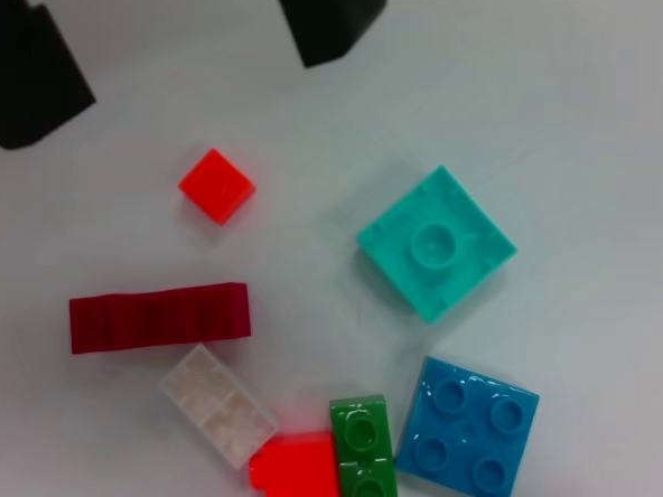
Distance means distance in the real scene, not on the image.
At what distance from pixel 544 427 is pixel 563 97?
0.09 m

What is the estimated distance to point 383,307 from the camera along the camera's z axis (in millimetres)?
197

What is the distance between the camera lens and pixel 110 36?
0.21 meters

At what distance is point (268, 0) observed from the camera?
0.677ft

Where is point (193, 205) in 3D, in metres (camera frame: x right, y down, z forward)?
(-0.041, -0.013, 0.201)

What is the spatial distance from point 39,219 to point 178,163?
0.144 feet

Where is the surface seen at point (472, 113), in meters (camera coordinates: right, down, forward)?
(0.041, -0.040, 0.201)

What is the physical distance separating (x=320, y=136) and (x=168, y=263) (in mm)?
59

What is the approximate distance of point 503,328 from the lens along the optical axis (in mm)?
195

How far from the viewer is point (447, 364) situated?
7.38 inches

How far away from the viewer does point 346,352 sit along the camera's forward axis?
0.20 meters

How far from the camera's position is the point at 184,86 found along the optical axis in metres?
0.20

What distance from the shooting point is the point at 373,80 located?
203mm

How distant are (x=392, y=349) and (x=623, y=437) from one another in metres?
0.07

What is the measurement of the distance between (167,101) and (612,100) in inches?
5.12

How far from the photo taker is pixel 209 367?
18.5cm

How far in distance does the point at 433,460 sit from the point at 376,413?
1.9 cm

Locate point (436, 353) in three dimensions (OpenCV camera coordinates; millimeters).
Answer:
(30, 30, 196)
